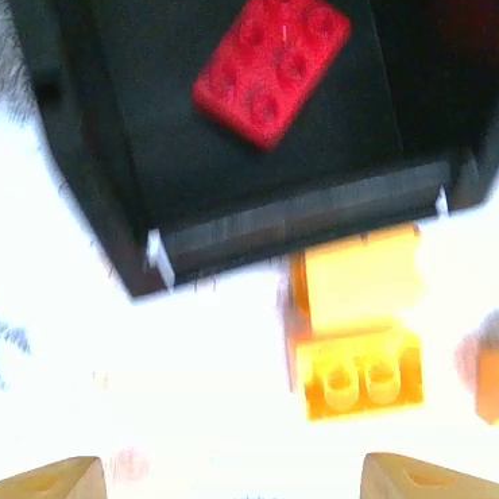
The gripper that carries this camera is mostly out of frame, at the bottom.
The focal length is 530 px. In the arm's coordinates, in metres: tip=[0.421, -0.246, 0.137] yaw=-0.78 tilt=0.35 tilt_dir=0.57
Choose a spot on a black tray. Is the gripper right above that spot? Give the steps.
Black tray: pixel (301, 220)
Spot straight below the gripper: (208, 338)
Gap right in the image ≈ 0.027 m
Gap up in the image ≈ 0.047 m
Image right, in the arm's axes = (cos(yaw), sin(yaw)) = (cos(-0.78), sin(-0.78)) = (0.711, -0.703)
Image up, in the arm's axes = (-sin(yaw), cos(yaw)) = (0.703, 0.711)
Move = gap right × image right + gap up × image up = 0.027 × (0.711, -0.703) + 0.047 × (0.703, 0.711) = (0.052, 0.014) m
Target = tip + move = (0.421, -0.246) + (0.052, 0.014) = (0.473, -0.232) m
Distance to move = √(0.052² + 0.014²) = 0.054 m
Lined up (within 0.02 m)? 0.054 ≥ 0.02, so no
